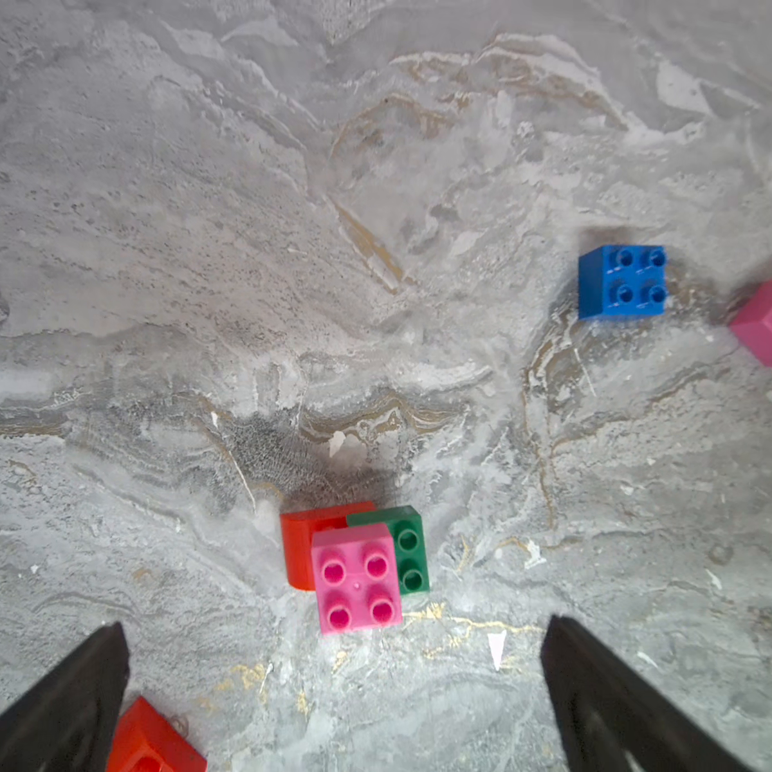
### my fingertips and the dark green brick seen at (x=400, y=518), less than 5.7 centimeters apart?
no

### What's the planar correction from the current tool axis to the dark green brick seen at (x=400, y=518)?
right: 2.8 centimeters; down: 4.0 centimeters

